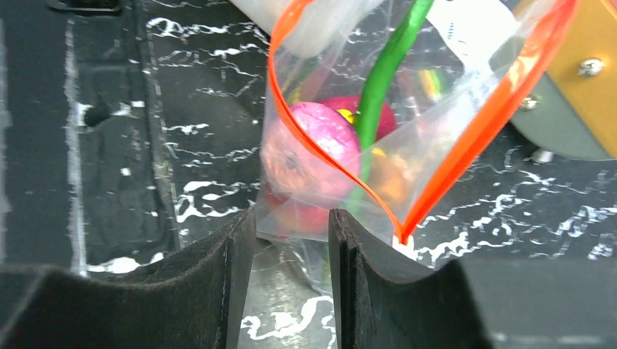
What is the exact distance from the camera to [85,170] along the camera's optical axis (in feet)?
0.96

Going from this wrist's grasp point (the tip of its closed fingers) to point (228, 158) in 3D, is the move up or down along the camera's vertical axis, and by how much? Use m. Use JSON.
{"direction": "up", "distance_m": 0.037}

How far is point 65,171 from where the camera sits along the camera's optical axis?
28.8cm

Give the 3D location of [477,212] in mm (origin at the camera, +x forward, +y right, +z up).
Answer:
(409, 220, -45)

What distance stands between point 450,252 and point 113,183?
0.38 meters

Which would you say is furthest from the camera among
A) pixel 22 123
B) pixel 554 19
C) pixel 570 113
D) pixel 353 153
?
pixel 570 113

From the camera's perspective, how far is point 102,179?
29.6 centimetres

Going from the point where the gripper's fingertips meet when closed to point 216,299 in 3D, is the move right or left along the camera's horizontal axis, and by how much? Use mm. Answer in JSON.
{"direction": "left", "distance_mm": 19}

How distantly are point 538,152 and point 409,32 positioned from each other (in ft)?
1.27

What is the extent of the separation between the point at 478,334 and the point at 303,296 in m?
0.30

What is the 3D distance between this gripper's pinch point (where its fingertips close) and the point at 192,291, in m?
0.08

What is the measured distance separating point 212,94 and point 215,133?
4.9 centimetres

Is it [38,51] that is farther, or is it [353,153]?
[38,51]

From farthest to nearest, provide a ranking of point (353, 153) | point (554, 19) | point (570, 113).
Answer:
point (570, 113) > point (353, 153) > point (554, 19)

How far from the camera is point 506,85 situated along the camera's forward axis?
12.8 cm

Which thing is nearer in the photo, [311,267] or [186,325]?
[186,325]

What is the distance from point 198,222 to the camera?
0.31 metres

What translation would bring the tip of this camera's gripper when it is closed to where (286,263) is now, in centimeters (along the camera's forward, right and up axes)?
(17.0, -1.5, -7.0)

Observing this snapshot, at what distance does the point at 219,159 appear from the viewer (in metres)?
0.33

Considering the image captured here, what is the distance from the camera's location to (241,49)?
384mm

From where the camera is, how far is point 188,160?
323 mm

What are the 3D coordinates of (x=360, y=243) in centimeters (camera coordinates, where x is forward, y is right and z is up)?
(9.8, 1.6, -2.1)

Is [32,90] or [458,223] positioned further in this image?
[458,223]

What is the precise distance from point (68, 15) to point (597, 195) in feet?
2.47

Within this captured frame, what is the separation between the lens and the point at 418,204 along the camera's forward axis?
15.1 centimetres

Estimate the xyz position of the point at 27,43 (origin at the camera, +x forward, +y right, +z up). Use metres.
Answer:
(0.315, -0.284, 0.136)

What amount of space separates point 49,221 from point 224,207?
0.486 feet
